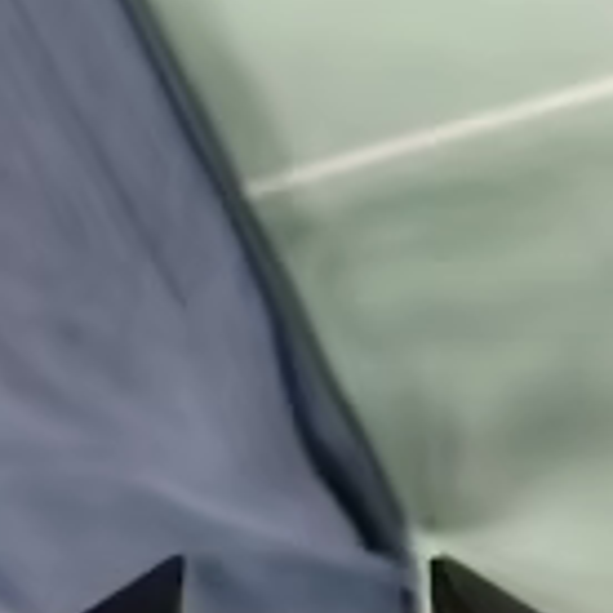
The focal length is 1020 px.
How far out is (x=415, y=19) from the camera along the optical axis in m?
0.130

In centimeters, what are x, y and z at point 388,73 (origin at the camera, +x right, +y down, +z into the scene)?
(1.1, -3.0, 13.5)

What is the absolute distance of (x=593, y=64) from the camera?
125mm

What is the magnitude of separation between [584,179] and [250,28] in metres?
0.048

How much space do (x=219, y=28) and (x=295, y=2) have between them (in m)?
0.012

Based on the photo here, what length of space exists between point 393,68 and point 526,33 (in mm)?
18

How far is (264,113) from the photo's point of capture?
146 millimetres

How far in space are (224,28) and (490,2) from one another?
37 millimetres

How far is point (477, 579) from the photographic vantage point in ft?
0.576

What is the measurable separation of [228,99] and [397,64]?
0.087ft

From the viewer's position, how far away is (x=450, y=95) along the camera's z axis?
13.4 cm

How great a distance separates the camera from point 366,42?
0.440 ft

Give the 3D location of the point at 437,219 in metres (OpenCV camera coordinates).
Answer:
(0.019, -0.012, 0.146)

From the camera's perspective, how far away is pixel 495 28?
0.127 meters

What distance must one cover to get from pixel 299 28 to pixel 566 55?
3.4 cm

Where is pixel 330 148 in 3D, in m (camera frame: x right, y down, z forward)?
(0.003, -0.022, 0.146)

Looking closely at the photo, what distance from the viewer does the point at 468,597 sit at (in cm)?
17.0

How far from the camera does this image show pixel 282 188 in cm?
15.3
